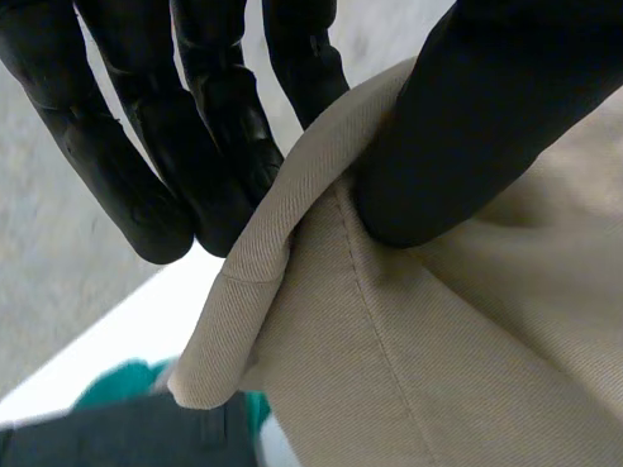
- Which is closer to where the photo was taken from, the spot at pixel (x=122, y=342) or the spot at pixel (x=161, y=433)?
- The spot at pixel (x=161, y=433).
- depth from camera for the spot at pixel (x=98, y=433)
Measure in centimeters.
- ~27.7 centimeters.
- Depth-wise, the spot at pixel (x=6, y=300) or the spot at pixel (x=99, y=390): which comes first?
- The spot at pixel (x=99, y=390).
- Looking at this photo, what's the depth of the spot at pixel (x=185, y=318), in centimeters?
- ~52.7 centimeters.
